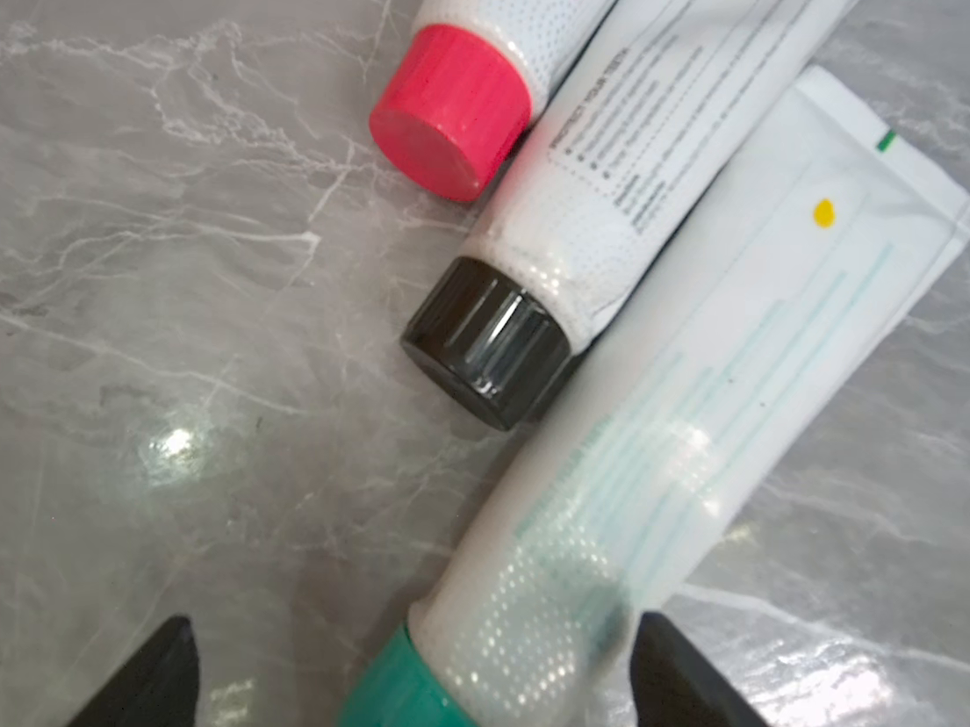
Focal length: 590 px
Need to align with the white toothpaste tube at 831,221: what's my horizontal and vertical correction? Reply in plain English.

Shift 8.2 cm right and 5.0 cm up.

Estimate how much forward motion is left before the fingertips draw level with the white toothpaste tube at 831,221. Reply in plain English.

Around 5.1 cm to go.

